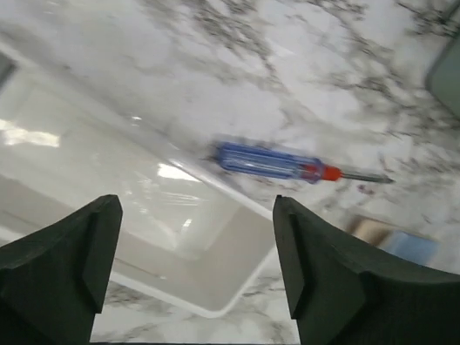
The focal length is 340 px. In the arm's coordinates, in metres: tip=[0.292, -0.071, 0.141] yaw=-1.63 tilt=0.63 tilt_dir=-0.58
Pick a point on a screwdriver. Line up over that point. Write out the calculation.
Screwdriver: pixel (274, 163)
Where the gripper would land: (147, 134)
Gap right in the picture ≈ 0.100 m
Gap up in the picture ≈ -0.029 m
Picture right, in the arm's axes = (cos(yaw), sin(yaw)) = (cos(-1.63), sin(-1.63)) = (-0.059, -0.998)
Picture up, in the arm's axes = (-sin(yaw), cos(yaw)) = (0.998, -0.059)
Move = gap right * picture right + gap up * picture up = 0.100 * (-0.059, -0.998) + (-0.029) * (0.998, -0.059) = (-0.035, -0.098) m
Target = tip + move = (0.292, -0.071) + (-0.035, -0.098) = (0.257, -0.169) m
Distance to move = sqrt((-0.035)^2 + (-0.098)^2) = 0.104 m
Already lined up (within 0.02 m)? 0.104 >= 0.02, so no
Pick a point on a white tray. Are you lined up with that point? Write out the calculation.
White tray: pixel (218, 288)
Where the gripper would land: (147, 134)
Gap right in the picture ≈ 0.041 m
Gap up in the picture ≈ -0.124 m
Picture right, in the arm's axes = (cos(yaw), sin(yaw)) = (cos(-1.63), sin(-1.63)) = (-0.059, -0.998)
Picture up, in the arm's axes = (-sin(yaw), cos(yaw)) = (0.998, -0.059)
Move = gap right * picture right + gap up * picture up = 0.041 * (-0.059, -0.998) + (-0.124) * (0.998, -0.059) = (-0.126, -0.034) m
Target = tip + move = (0.292, -0.071) + (-0.126, -0.034) = (0.166, -0.105) m
Distance to move = sqrt((-0.126)^2 + (-0.034)^2) = 0.131 m
Lined up (within 0.02 m)? 0.131 >= 0.02, so no
